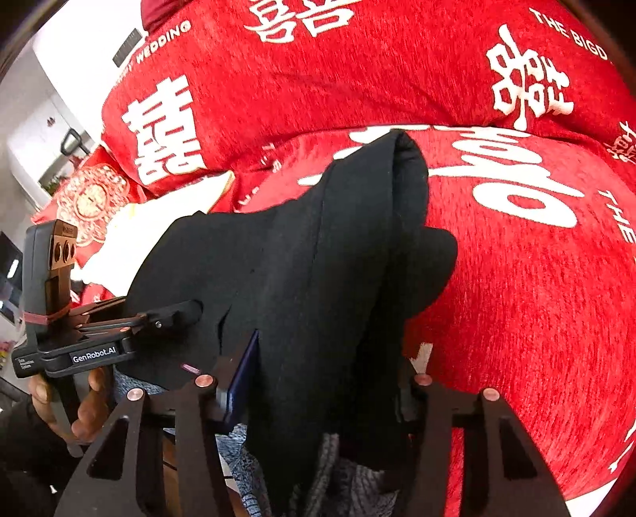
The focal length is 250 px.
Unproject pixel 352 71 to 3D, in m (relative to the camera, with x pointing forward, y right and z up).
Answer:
(0.304, 0.067, 0.330)

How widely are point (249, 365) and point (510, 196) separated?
26.4cm

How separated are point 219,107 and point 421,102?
0.423 metres

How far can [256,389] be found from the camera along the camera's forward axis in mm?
96

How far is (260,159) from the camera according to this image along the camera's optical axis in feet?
1.709

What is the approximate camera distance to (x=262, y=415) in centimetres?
9.1

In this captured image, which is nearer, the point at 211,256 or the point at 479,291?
the point at 479,291

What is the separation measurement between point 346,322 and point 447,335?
92 mm

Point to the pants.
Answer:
(318, 259)

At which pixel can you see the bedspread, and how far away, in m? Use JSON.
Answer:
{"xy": [516, 298], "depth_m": 0.127}

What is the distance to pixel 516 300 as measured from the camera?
0.126 meters

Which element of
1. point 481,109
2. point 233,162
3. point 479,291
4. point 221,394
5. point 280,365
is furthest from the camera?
point 233,162

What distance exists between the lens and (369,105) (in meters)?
0.343

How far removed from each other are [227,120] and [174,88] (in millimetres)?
226

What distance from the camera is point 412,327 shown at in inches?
6.02

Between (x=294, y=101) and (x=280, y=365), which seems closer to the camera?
(x=280, y=365)

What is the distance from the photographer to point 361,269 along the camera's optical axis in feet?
0.301

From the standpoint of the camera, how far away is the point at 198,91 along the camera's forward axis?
0.424 meters

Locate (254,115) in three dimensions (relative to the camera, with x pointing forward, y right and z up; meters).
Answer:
(0.428, -0.122, 0.323)
